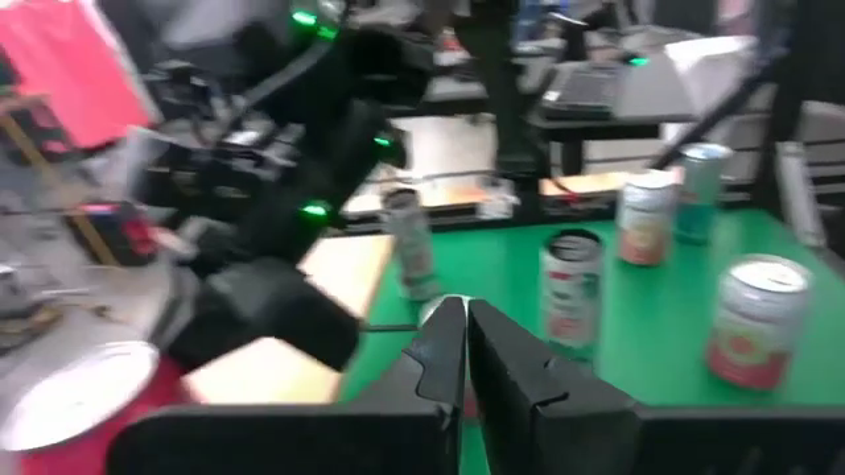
alignment offset from the gripper's centerline to the red can at (79, 409) (centimeters; use signs: + is right and up): [-15.4, -7.0]
viewer distance to the red can at (79, 409) (centimeters): 17.5
